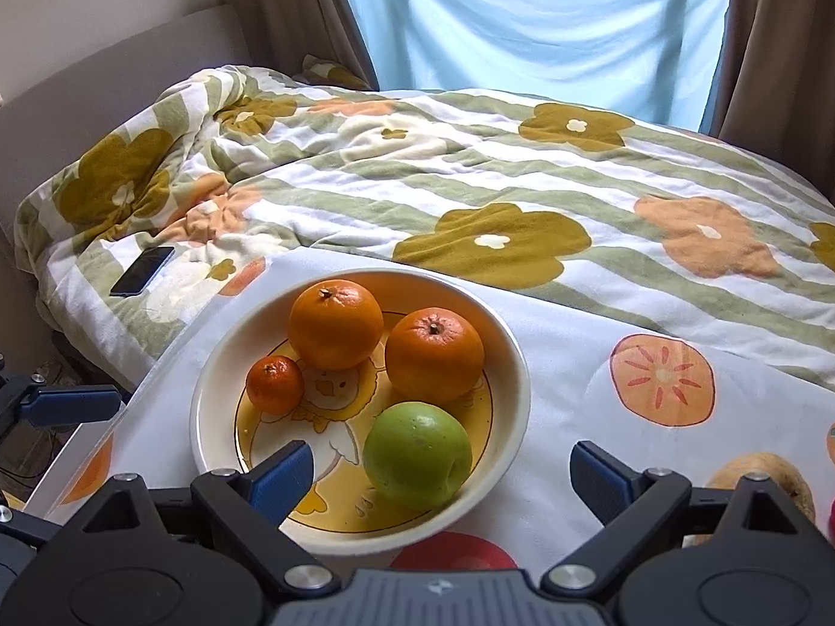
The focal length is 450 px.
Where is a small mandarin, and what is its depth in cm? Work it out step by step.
Location: (274, 384)
Endpoints: (261, 358), (289, 415)
Size in pixels = √((289 − 261)² + (415 − 358)²) = 64 px
Real size ≈ 3.8 cm
Distance = focal length × real size ÷ size in pixels = 450 × 3.8 ÷ 64 = 26.7 cm
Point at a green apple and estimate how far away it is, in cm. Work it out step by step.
Location: (418, 455)
Endpoints: (365, 441), (470, 471)
Size in pixels = √((470 − 365)² + (471 − 441)²) = 109 px
Real size ≈ 5.3 cm
Distance = focal length × real size ÷ size in pixels = 450 × 5.3 ÷ 109 = 21.9 cm
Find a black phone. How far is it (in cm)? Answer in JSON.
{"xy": [143, 270], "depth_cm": 69.4}
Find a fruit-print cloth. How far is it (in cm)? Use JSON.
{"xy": [644, 452], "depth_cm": 24.6}
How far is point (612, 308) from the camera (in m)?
0.570
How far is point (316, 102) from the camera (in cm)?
109.8
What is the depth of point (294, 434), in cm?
25.9
